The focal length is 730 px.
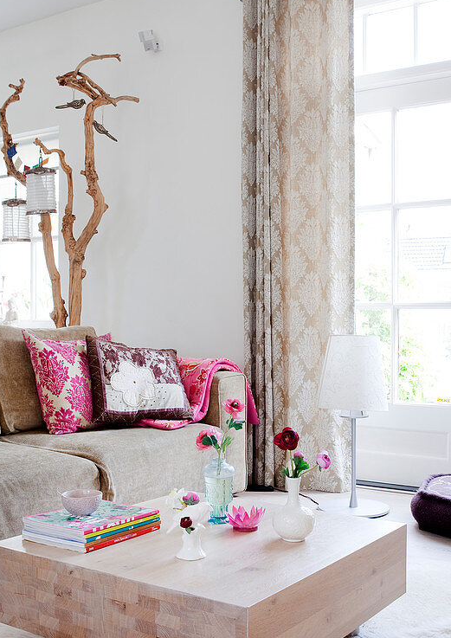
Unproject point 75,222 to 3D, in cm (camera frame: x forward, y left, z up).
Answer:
(472, 94, 61)

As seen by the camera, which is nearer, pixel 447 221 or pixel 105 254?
pixel 447 221

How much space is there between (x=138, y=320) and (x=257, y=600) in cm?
313

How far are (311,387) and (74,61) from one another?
2.65 m

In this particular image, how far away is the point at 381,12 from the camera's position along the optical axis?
3.85 m

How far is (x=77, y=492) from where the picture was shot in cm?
194

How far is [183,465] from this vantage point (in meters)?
3.04

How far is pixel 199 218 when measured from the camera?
416cm

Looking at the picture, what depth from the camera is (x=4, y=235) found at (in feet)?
16.1

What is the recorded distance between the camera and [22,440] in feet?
9.81

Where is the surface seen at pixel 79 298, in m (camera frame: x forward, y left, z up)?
(4.35, 0.85, 0.12)

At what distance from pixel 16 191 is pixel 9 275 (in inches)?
23.2

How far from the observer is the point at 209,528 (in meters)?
1.95

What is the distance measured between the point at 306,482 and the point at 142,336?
1415 mm

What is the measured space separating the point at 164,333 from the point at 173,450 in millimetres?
1374

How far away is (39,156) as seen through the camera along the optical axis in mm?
5008

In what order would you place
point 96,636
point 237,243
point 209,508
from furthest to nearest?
point 237,243 → point 209,508 → point 96,636

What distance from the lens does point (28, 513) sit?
2.44m

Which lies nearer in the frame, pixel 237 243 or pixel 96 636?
pixel 96 636

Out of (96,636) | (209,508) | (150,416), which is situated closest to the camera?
(96,636)

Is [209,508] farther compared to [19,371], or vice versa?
[19,371]

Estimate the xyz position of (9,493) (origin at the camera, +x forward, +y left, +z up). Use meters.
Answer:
(2.39, 0.70, -0.57)

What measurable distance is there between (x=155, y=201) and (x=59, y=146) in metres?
0.92
